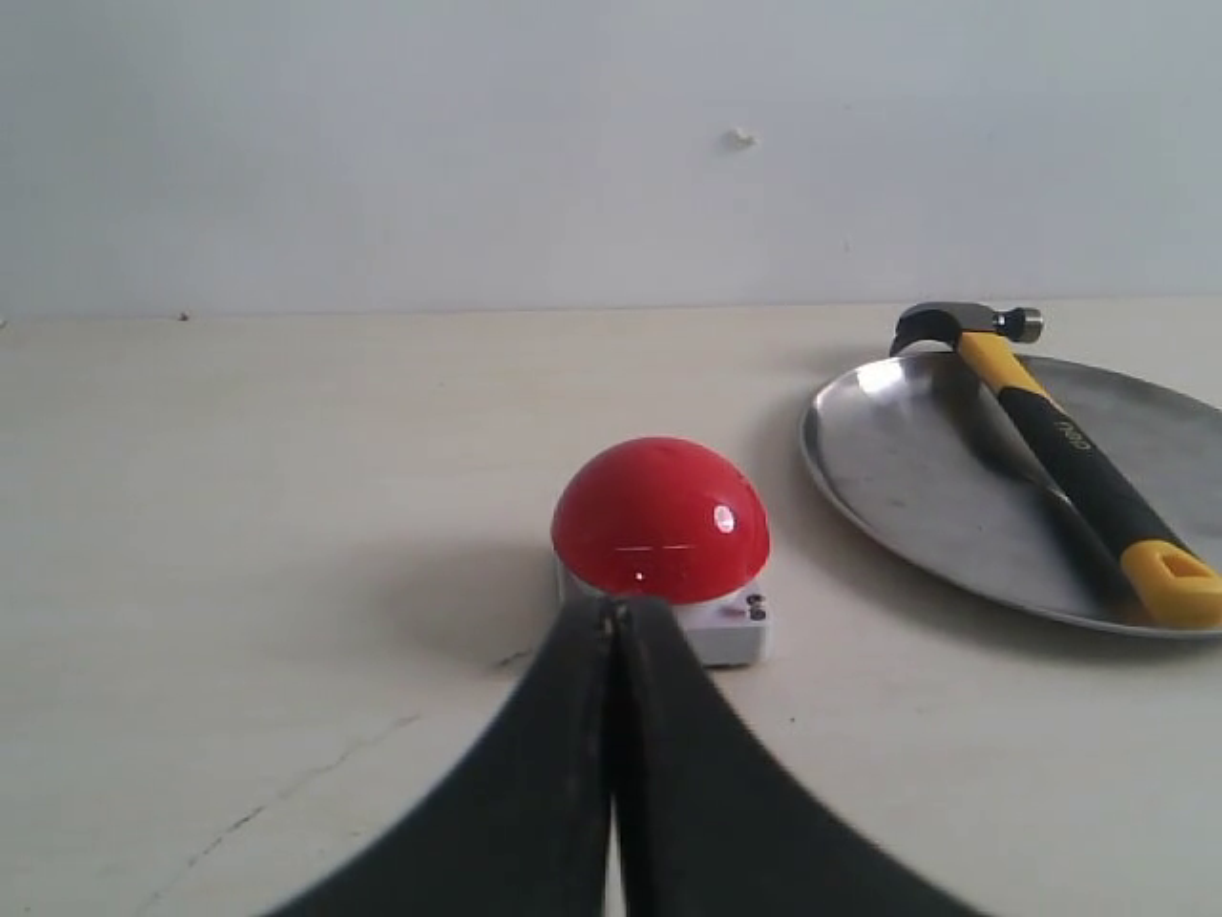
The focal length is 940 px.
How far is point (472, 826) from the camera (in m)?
0.069
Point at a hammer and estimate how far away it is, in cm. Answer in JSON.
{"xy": [1062, 447], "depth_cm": 46.1}
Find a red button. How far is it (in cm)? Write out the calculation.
Pixel: (661, 518)
Edges: (564, 490), (758, 580)
Size in pixels = √((758 − 564)² + (580 − 490)²) = 214 px
True size ≈ 8.2 cm
Distance from the camera = focal length × true size ÷ size in pixels = 940 × 8.2 ÷ 214 = 36.0 cm
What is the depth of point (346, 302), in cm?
67.4
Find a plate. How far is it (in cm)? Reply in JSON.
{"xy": [915, 480], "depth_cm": 49.4}
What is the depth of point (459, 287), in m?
0.675
